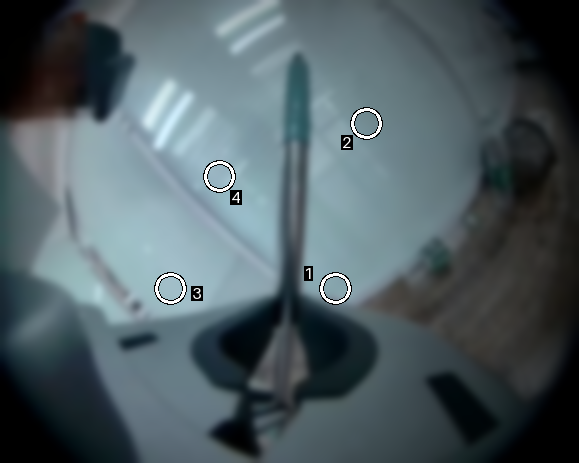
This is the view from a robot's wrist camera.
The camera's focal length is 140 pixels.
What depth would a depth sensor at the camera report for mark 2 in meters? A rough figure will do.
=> ~0.27 m
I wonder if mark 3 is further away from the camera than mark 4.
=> yes
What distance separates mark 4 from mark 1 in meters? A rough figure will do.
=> ~0.52 m
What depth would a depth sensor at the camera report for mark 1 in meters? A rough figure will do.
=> ~0.47 m
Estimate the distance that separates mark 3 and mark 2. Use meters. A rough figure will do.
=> ~1.00 m
